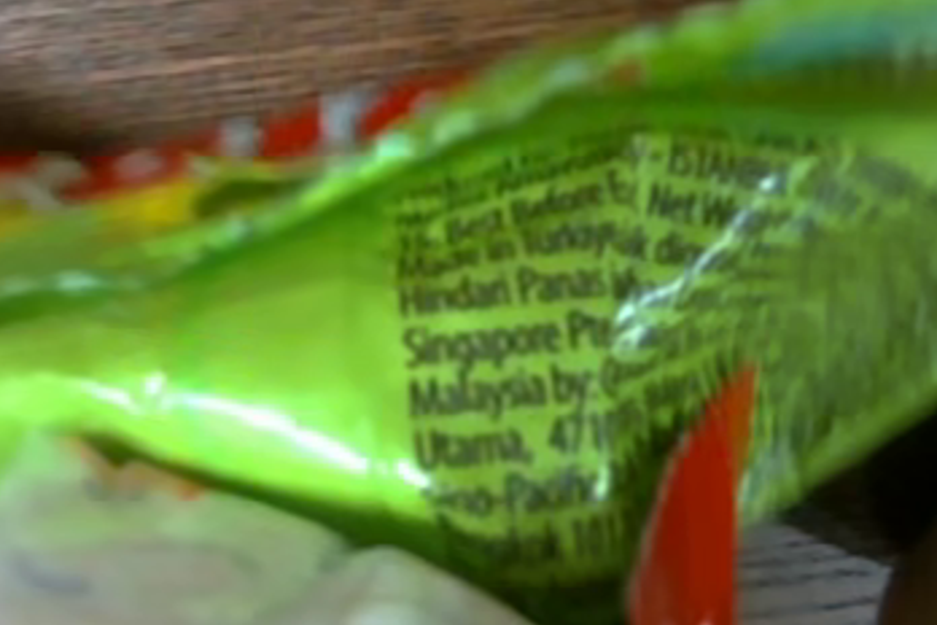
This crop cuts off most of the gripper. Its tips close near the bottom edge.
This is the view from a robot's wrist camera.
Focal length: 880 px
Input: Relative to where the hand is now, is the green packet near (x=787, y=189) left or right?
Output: Right
